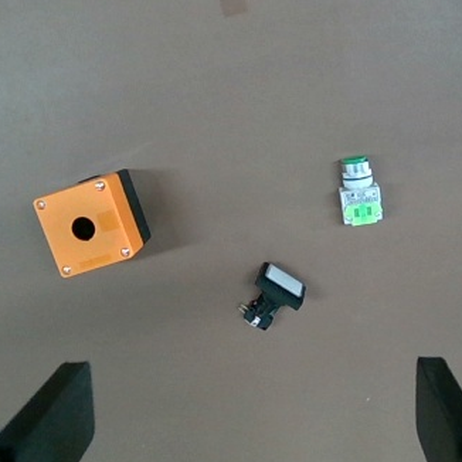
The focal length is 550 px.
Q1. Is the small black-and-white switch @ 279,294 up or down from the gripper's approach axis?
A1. down

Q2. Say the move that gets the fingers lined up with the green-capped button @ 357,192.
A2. 7.2 centimeters right and 0.5 centimeters up

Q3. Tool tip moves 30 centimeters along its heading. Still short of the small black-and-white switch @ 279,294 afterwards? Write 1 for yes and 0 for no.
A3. 1

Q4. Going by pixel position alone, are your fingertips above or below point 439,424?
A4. above

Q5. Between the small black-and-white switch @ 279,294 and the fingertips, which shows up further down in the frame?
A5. the fingertips

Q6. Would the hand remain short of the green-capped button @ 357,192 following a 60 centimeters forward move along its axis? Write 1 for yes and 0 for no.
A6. 0

